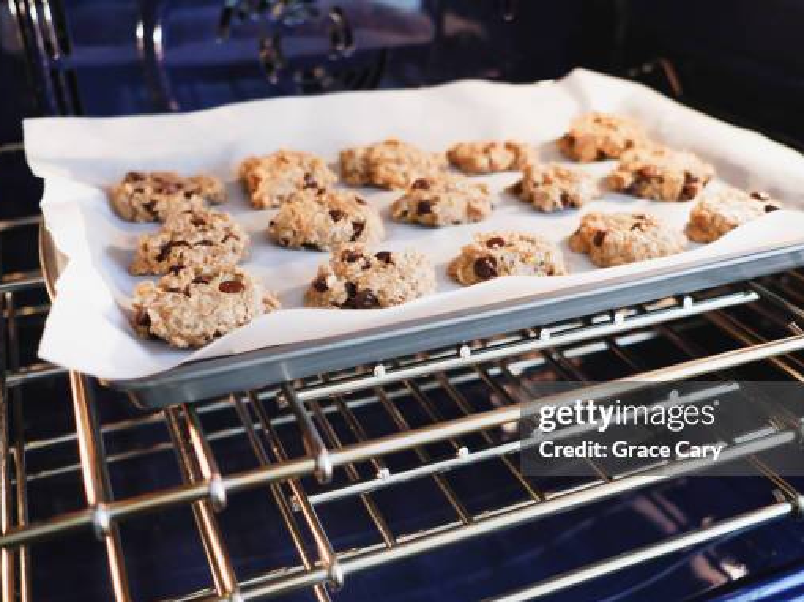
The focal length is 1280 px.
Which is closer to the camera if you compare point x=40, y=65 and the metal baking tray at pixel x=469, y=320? The metal baking tray at pixel x=469, y=320.
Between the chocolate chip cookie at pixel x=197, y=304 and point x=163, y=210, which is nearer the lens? The chocolate chip cookie at pixel x=197, y=304.
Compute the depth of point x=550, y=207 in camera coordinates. Approximately 74.0 centimeters.
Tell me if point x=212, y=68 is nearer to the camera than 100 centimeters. Yep.
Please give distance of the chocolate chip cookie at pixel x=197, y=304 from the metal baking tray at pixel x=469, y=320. Approximately 12.7 centimeters.
